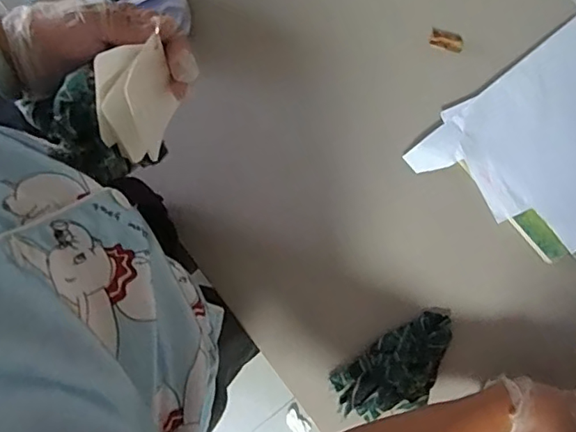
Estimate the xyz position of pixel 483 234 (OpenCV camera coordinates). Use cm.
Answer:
(22.7, 2.1, 60.0)

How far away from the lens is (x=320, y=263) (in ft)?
2.021

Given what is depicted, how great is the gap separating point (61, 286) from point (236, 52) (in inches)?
18.06

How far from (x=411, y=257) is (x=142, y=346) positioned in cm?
37.2

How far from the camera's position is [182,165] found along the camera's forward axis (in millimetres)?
594

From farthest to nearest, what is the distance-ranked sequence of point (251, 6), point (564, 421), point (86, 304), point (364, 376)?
1. point (251, 6)
2. point (364, 376)
3. point (564, 421)
4. point (86, 304)

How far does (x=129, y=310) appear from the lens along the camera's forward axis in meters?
0.323

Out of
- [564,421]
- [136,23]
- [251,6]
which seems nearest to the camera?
[136,23]

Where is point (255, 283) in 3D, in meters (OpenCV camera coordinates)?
(-0.036, 0.077, 0.616)

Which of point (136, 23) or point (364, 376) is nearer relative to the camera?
point (136, 23)

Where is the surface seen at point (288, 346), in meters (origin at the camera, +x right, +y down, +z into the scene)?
(0.001, 0.149, 0.609)

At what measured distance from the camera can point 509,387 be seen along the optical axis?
501 millimetres

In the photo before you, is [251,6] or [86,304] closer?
[86,304]

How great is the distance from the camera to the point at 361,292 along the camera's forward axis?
2.001 ft

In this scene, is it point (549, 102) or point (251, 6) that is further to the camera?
point (251, 6)

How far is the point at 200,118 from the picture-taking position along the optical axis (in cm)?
59.4

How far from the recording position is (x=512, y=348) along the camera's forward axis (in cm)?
58.7

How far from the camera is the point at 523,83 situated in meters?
0.614

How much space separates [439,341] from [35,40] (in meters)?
0.472

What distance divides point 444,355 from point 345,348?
10.9 centimetres

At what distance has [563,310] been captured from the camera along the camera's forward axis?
1.926 ft

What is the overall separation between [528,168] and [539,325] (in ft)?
0.596

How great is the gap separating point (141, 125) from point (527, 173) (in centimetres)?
43.9
